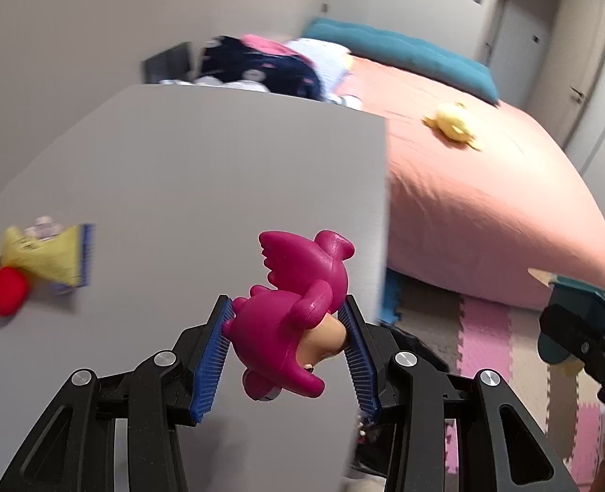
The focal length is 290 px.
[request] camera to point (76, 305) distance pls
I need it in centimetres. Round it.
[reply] 17cm
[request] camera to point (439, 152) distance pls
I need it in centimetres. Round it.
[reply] 91cm
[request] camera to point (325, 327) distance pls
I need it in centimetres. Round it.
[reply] 9cm
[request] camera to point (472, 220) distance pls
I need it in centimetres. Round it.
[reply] 81cm
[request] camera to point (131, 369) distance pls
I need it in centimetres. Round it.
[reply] 16cm
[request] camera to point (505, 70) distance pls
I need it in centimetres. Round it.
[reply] 254cm
